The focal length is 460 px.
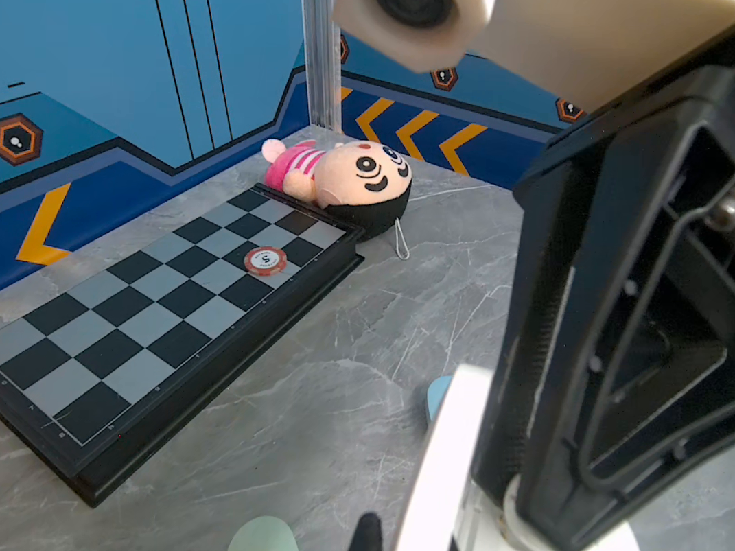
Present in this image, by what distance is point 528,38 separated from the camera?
109mm

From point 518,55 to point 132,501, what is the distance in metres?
0.348

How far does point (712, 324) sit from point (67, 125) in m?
0.591

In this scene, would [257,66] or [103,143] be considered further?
[257,66]

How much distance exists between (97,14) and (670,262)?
0.586 m

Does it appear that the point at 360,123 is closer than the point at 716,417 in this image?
No

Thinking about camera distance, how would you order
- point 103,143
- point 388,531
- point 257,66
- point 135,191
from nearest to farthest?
1. point 388,531
2. point 103,143
3. point 135,191
4. point 257,66

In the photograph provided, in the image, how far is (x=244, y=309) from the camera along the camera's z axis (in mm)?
411

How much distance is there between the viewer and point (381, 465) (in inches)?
13.54

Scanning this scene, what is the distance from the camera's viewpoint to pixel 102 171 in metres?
0.559

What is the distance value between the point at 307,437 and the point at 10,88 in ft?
1.355

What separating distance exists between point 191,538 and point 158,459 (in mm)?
64

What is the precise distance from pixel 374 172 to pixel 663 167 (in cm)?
42.7

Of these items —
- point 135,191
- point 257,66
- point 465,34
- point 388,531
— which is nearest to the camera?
point 465,34

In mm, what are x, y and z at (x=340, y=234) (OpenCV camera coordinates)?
(-27, -41, 495)

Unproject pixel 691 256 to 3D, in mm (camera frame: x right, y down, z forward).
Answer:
(65, -4, 88)

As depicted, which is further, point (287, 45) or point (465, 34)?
point (287, 45)

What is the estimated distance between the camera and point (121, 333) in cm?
38.8

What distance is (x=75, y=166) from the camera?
53.1 centimetres

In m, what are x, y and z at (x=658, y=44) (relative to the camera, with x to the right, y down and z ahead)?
(0.066, -0.049, 0.099)

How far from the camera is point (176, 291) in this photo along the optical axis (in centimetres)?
42.5

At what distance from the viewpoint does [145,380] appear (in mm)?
355

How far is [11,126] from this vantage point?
1.541 ft
